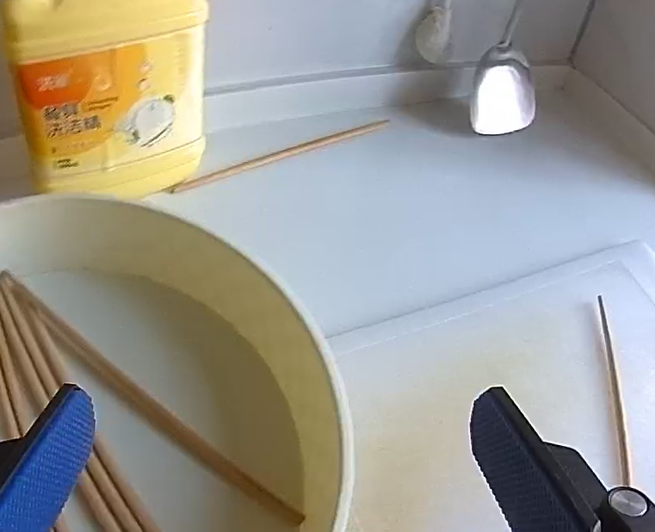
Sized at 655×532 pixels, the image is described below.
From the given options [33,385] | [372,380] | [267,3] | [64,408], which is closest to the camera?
[64,408]

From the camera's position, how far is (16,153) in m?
0.384

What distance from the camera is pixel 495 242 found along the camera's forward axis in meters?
0.431

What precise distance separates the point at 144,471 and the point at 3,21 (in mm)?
271

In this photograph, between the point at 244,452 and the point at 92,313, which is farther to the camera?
the point at 92,313

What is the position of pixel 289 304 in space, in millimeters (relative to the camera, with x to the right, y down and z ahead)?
(-19, 19, 263)

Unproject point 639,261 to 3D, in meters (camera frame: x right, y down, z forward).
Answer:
(0.297, -0.002, 0.440)

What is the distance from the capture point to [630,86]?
58.7cm

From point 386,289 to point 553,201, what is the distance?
229 mm

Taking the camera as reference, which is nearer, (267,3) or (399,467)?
(399,467)

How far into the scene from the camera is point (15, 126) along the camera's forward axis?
0.378m

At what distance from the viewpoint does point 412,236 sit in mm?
420

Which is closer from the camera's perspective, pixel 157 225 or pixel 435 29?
pixel 157 225

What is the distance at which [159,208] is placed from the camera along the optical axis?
28.5cm

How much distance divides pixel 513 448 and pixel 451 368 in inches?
9.58

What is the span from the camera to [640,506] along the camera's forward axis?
0.071m

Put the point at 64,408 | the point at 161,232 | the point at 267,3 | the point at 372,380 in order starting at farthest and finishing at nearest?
1. the point at 267,3
2. the point at 372,380
3. the point at 161,232
4. the point at 64,408

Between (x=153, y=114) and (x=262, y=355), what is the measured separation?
0.600 ft

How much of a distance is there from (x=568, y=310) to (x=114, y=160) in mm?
360

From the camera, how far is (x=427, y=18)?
1.621ft

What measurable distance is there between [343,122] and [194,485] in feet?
1.241

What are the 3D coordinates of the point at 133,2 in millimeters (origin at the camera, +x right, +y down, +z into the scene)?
(-115, -160, 277)

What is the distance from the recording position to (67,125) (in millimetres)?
313
